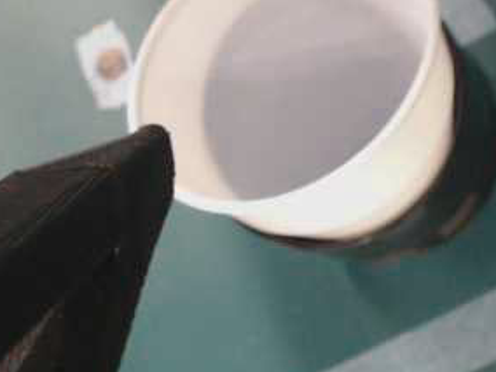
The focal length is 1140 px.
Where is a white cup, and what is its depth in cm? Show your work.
Location: (296, 63)
Edge pixels: (133, 77), (453, 77)
Span in the image = 453 - 133 = 320 px
Real span: about 7.8 cm
Depth = focal length * real span / span in the image = 1140 * 7.8 / 320 = 27.8 cm
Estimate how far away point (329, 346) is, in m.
0.338
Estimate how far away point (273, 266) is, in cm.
34.9
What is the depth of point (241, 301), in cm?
34.9
